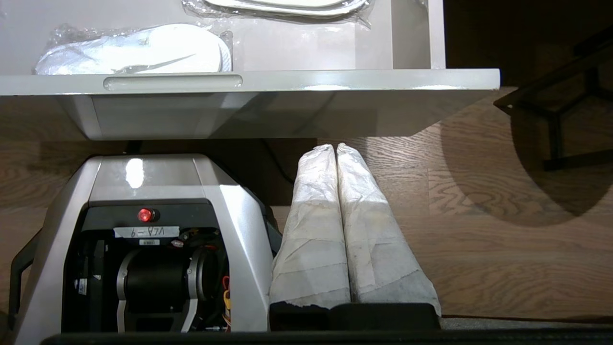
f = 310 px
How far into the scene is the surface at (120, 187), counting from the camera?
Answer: 59.5 centimeters
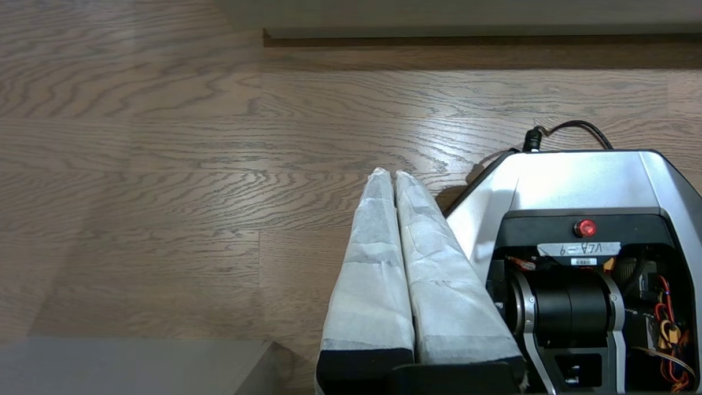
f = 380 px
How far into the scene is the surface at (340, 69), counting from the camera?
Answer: 86.2 centimeters
